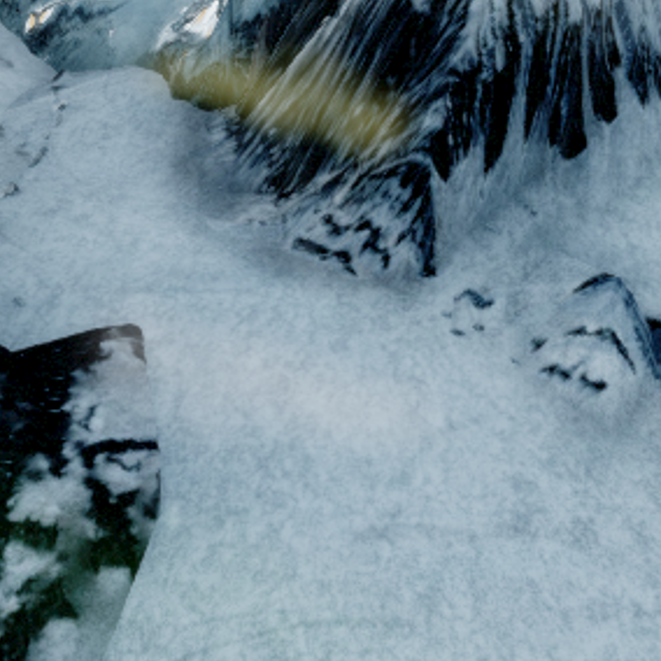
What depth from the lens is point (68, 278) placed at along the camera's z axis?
5078 millimetres

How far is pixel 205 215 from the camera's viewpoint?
6.12 meters

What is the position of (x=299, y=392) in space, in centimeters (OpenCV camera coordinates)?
(-20, 33, 445)

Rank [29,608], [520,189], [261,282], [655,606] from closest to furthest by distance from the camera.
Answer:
[29,608] → [655,606] → [261,282] → [520,189]

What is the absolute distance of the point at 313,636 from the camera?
3.54m

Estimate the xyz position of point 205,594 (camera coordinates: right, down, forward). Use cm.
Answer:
(-59, 119, 363)

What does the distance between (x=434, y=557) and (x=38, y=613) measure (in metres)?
1.84

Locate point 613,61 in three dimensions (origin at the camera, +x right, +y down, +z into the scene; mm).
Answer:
(2285, -2210, 5993)

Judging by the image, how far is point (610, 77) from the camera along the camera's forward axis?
5.98m

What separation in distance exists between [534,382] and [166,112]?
463cm

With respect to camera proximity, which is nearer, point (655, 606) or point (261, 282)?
point (655, 606)

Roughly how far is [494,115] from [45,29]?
19.6 feet

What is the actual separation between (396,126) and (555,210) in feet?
4.44

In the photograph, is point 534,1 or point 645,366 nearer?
point 645,366

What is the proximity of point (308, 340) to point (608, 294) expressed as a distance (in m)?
1.86

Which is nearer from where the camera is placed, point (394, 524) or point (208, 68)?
point (394, 524)

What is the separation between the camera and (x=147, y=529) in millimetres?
3789

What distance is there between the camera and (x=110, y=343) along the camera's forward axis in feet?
15.0

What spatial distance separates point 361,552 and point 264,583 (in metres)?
0.50

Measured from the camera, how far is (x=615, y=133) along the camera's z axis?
19.6 ft

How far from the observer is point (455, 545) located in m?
3.92

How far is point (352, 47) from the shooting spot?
566cm

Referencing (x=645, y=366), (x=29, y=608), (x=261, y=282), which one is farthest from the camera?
(x=261, y=282)
